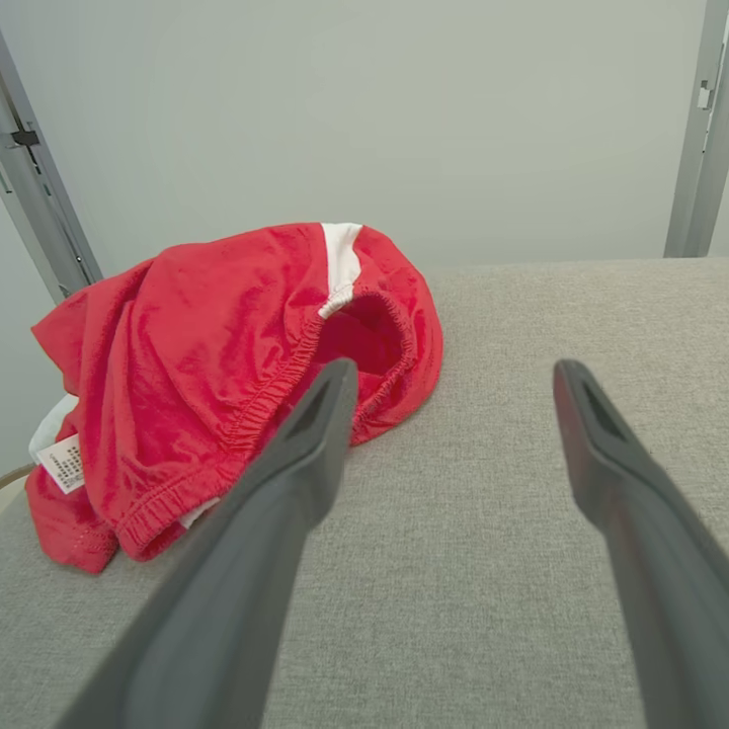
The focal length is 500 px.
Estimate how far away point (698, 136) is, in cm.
71.2
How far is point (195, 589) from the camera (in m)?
0.060
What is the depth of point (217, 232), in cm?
81.6
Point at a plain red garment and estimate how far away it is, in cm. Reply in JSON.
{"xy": [189, 345], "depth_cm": 27.2}
